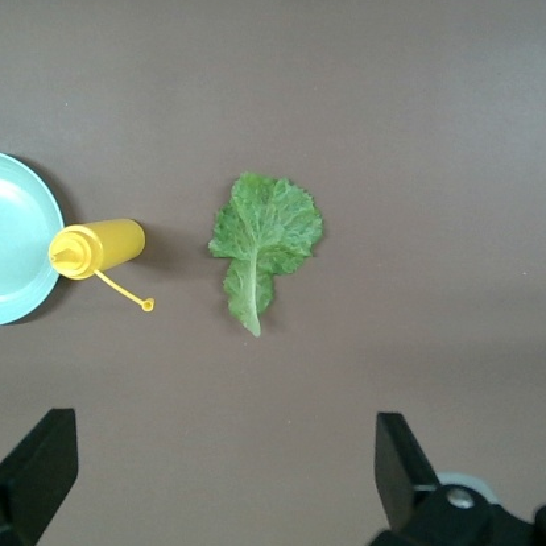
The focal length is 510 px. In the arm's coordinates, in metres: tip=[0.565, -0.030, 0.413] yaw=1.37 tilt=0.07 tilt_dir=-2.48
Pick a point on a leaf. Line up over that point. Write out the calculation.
Leaf: at (268, 228)
Where the gripper would land: (271, 267)
Offset right in the picture ≈ -0.002 m
Offset up in the picture ≈ 0.042 m
Picture right, in the arm's axes = (cos(yaw), sin(yaw)) = (cos(1.37), sin(1.37)) = (0.199, 0.980)
Picture up, in the arm's axes = (-sin(yaw), cos(yaw)) = (-0.980, 0.199)
Move = offset right · picture right + offset up · picture up = -0.002 · (0.199, 0.980) + 0.042 · (-0.980, 0.199) = (-0.042, 0.006) m
Goal = tip + move = (0.565, -0.030) + (-0.042, 0.006) = (0.523, -0.024) m
Distance to move = √((-0.042)² + 0.006²) = 0.042 m
Lined up to begin with (within 0.02 m)? 0.042 ≥ 0.02, so no
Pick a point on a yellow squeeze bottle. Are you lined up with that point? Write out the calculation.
Yellow squeeze bottle: at (86, 249)
Where the gripper would land: (271, 267)
Offset right in the picture ≈ -0.153 m
Offset up in the picture ≈ 0.032 m
Picture right, in the arm's axes = (cos(yaw), sin(yaw)) = (cos(1.37), sin(1.37)) = (0.199, 0.980)
Picture up, in the arm's axes = (-sin(yaw), cos(yaw)) = (-0.980, 0.199)
Move = offset right · picture right + offset up · picture up = -0.153 · (0.199, 0.980) + 0.032 · (-0.980, 0.199) = (-0.062, -0.144) m
Goal = tip + move = (0.565, -0.030) + (-0.062, -0.144) = (0.503, -0.174) m
Distance to move = √((-0.062)² + (-0.144)²) = 0.157 m
Lined up (within 0.02 m)? 0.157 ≥ 0.02, so no
